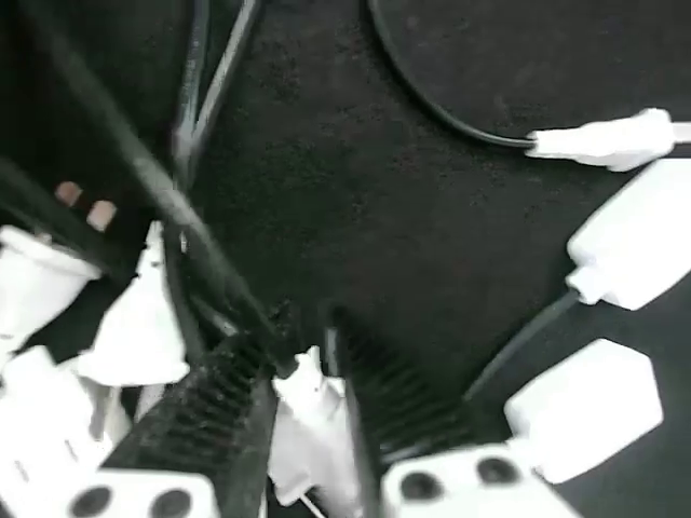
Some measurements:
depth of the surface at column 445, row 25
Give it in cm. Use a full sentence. The surface at column 445, row 25 lies at roughly 15.4 centimeters from the camera.
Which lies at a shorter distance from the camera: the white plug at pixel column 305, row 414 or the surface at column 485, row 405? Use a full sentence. Looking at the white plug at pixel column 305, row 414 and the surface at column 485, row 405, the camera sits closer to the white plug at pixel column 305, row 414.
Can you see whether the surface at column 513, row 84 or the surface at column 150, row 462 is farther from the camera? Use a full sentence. Of the two, the surface at column 513, row 84 and the surface at column 150, row 462, the farther is the surface at column 513, row 84.
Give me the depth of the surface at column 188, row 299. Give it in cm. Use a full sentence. Judging by eye, the surface at column 188, row 299 is 12.5 centimeters from the camera.
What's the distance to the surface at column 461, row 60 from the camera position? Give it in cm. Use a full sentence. In this image, the depth of the surface at column 461, row 60 is roughly 15.7 centimeters.
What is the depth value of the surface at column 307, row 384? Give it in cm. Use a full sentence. Judging by eye, the surface at column 307, row 384 is 11.7 centimeters from the camera.
